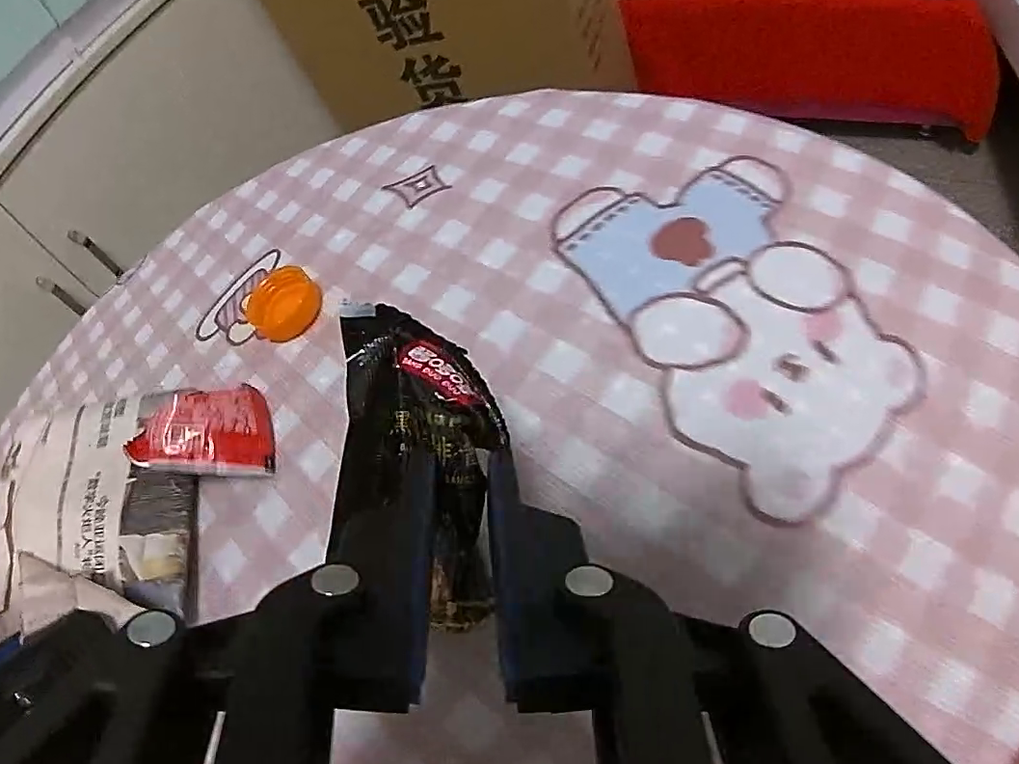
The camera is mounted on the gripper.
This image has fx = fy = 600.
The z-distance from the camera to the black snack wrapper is 123 mm.
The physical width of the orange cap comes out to 30 mm.
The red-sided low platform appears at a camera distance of 842 mm.
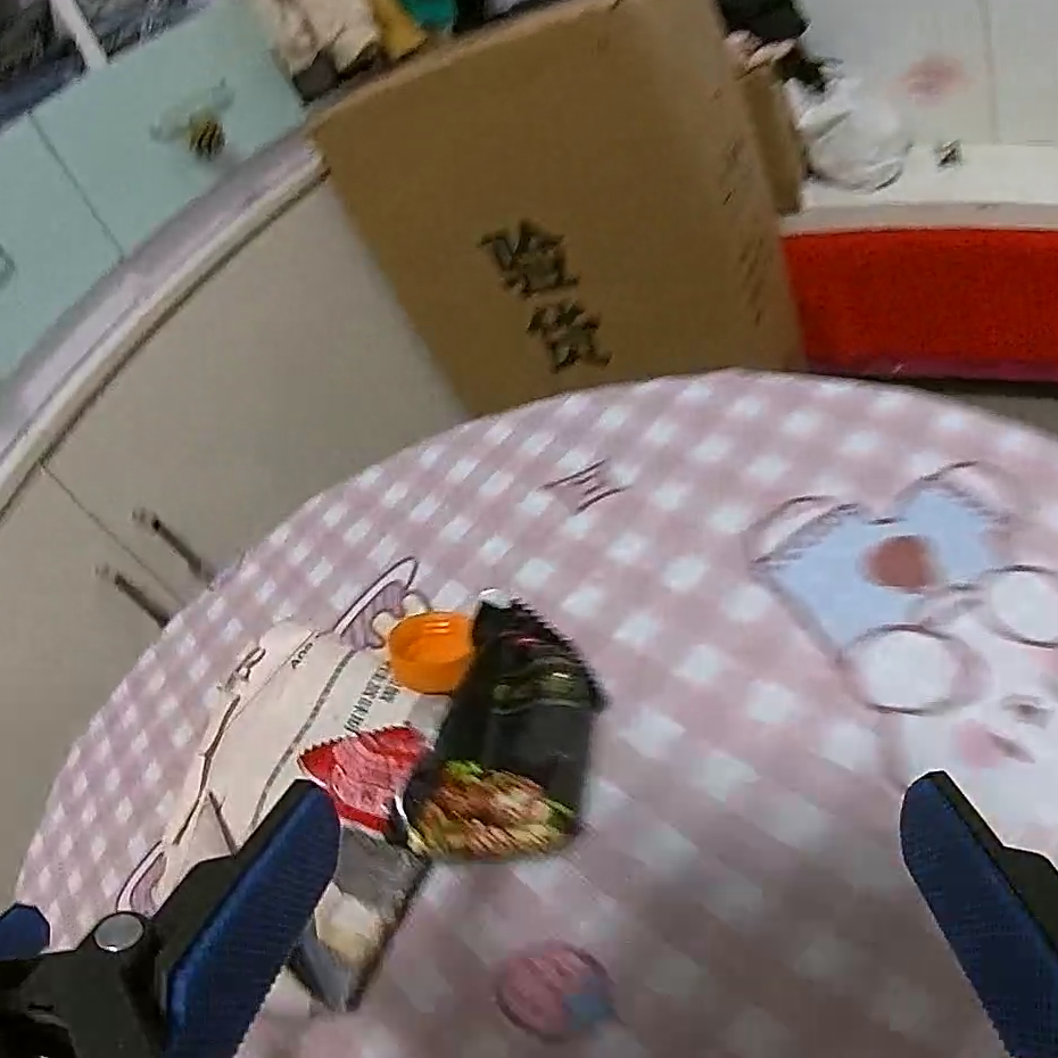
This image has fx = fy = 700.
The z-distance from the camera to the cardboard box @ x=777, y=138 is 902 mm.
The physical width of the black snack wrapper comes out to 41 mm.
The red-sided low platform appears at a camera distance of 1019 mm.
